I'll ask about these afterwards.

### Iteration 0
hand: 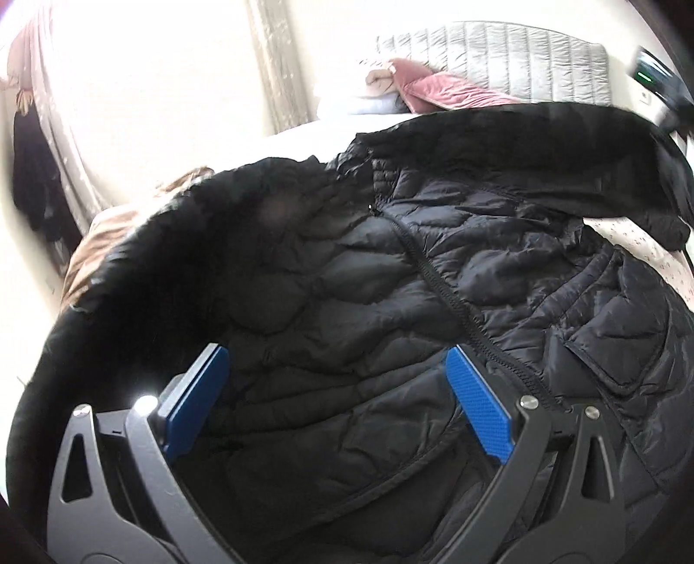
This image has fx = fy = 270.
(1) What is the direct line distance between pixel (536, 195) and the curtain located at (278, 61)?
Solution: approximately 265.1 cm
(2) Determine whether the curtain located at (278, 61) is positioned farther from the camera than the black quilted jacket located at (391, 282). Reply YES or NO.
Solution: YES

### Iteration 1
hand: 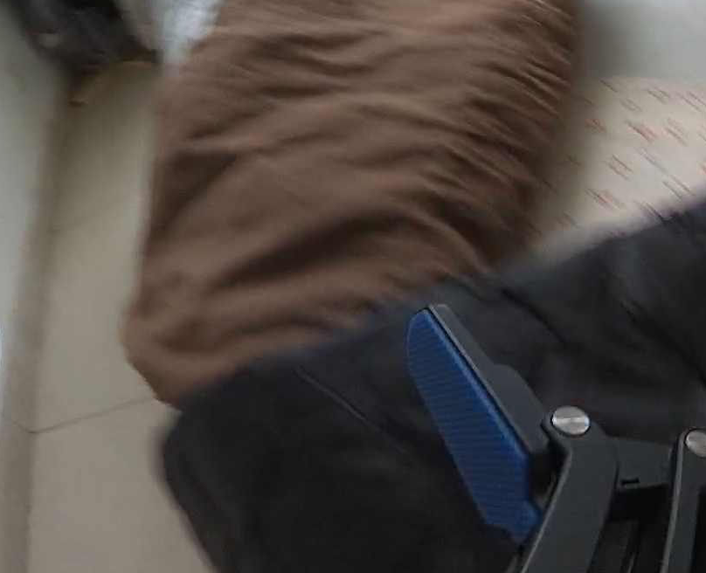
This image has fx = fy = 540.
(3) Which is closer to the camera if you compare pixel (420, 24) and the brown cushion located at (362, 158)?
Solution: the brown cushion located at (362, 158)
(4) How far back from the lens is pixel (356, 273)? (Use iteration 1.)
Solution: approximately 30.7 cm
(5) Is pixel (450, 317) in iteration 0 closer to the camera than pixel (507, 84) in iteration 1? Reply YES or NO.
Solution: YES

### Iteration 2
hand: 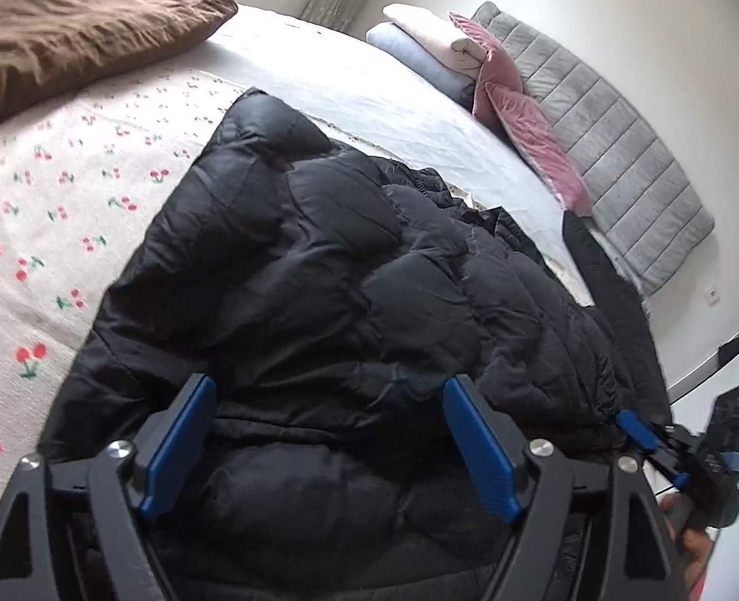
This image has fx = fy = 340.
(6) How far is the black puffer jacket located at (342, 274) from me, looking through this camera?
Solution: approximately 13.4 cm
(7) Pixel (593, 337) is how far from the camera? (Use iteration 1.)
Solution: approximately 28.3 cm
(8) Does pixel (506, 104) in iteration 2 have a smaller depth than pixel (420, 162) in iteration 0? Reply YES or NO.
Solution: NO
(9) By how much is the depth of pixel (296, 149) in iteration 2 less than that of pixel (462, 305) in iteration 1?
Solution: 13.4 cm
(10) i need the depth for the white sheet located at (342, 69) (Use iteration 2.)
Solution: approximately 59.5 cm
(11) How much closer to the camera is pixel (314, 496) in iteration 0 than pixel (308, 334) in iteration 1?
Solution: 19.5 cm
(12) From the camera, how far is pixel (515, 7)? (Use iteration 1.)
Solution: approximately 40.7 cm
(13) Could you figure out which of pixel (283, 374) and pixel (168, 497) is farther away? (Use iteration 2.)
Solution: pixel (283, 374)
